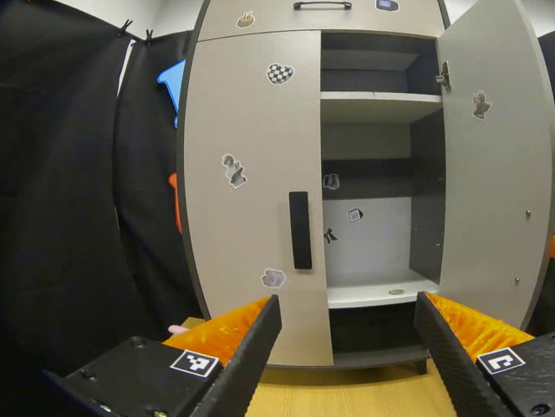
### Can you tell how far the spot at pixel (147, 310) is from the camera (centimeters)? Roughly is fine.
104

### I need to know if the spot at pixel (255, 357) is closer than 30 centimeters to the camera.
yes

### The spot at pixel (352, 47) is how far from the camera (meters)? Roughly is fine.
0.47

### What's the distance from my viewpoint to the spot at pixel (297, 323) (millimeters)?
524

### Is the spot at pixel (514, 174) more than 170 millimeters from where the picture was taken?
yes

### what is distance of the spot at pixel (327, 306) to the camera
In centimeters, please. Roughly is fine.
51

